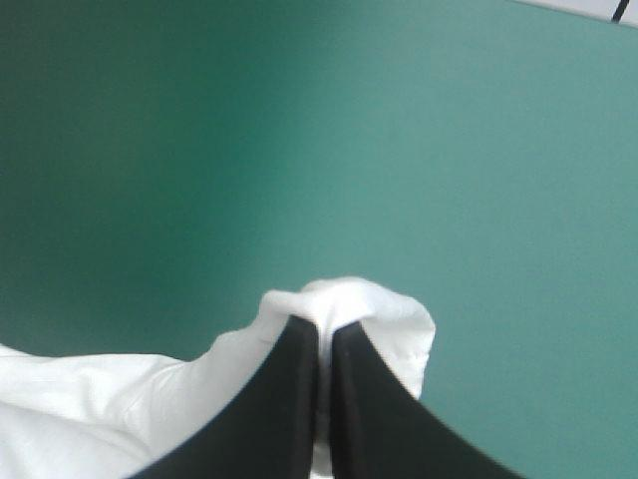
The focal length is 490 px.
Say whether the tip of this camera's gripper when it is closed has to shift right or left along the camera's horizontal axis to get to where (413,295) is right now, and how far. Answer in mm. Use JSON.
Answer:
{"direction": "right", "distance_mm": 55}

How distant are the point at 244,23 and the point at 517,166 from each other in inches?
8.68

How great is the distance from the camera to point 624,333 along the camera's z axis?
0.927 ft

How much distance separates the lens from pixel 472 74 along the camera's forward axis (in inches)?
13.87

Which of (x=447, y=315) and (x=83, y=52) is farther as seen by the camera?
(x=83, y=52)

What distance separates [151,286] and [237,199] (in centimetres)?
7.5

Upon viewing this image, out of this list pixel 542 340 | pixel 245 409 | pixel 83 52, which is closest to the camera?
pixel 245 409

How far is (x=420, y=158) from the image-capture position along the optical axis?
1.077 feet

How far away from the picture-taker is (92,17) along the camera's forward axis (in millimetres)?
370

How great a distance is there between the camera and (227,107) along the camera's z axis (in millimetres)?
344

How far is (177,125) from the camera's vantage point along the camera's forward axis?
1.114 feet

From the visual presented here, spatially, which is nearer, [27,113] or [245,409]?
[245,409]

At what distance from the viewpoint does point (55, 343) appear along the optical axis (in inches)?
11.05

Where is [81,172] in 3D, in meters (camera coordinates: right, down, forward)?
(-0.156, -0.029, 0.328)

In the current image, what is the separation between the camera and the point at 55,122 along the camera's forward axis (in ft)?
1.116

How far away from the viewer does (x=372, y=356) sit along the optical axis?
0.096 m

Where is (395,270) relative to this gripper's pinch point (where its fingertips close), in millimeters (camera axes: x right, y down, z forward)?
(45, 1, 175)

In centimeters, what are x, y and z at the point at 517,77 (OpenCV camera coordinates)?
(14.2, -9.9, 35.2)

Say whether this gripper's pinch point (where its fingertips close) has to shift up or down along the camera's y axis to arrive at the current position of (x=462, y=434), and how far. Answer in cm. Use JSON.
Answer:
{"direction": "down", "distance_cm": 8.3}

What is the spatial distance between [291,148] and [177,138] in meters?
0.078

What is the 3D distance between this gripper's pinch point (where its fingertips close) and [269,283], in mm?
175

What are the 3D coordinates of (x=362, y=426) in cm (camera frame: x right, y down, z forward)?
(0.6, 3.1, 7.2)

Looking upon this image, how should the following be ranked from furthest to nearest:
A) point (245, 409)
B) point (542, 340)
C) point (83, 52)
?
point (83, 52)
point (542, 340)
point (245, 409)

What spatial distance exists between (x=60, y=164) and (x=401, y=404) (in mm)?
318

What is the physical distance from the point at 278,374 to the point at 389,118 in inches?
10.81

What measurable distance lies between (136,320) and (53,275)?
6.0 centimetres
